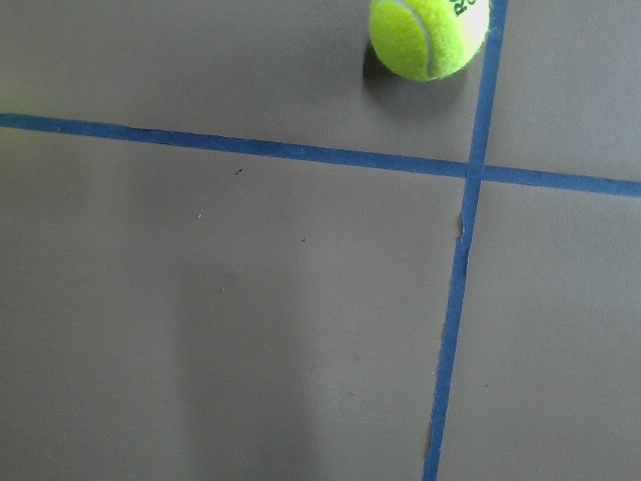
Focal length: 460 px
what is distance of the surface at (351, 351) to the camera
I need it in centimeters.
Looks like 32.9 cm.

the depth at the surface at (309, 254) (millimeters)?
Around 324 mm.

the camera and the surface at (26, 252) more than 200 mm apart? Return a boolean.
true

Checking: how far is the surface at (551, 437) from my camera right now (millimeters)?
328 mm from the camera.

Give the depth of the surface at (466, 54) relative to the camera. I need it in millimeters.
261 mm from the camera.

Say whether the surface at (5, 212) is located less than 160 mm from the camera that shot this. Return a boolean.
false

